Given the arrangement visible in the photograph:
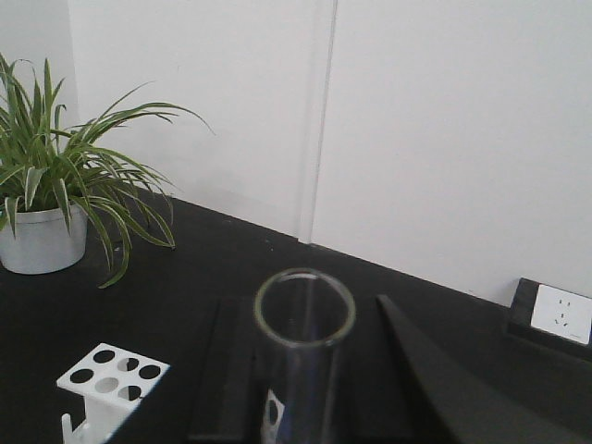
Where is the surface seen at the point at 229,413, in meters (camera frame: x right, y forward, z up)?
(-0.011, 0.075, -0.034)

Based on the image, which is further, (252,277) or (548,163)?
(252,277)

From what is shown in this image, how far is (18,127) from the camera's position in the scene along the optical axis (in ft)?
2.538

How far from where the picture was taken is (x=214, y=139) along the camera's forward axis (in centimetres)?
106.0

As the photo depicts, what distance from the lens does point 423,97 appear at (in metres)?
0.814

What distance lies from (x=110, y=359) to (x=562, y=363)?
65.9 cm

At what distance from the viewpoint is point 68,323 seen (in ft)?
2.287

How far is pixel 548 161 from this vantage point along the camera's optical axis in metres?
0.751

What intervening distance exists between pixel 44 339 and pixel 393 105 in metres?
0.682

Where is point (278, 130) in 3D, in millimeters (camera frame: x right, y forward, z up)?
(-35, 971, 162)

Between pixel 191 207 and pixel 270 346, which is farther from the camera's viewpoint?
pixel 191 207

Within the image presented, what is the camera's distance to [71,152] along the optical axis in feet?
2.385

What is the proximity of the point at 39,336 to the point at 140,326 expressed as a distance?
0.450 feet

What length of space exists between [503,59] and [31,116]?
2.592 ft

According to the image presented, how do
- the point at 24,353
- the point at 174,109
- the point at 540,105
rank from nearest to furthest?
the point at 24,353, the point at 540,105, the point at 174,109

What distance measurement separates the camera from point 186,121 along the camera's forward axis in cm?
108.3

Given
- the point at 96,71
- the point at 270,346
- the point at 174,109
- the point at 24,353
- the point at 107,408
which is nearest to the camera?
the point at 270,346

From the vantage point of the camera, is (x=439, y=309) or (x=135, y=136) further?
(x=135, y=136)

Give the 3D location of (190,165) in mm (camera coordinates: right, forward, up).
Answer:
(-256, 1118, 103)

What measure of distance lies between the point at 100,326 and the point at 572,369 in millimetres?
723

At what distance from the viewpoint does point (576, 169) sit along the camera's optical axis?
2.414 ft

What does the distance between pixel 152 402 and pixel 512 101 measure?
2.618 feet

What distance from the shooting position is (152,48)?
42.01 inches
